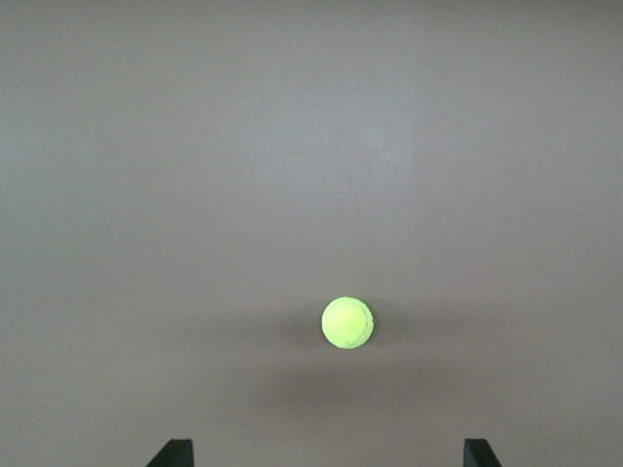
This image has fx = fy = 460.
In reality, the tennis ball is 6.7 centimetres wide.
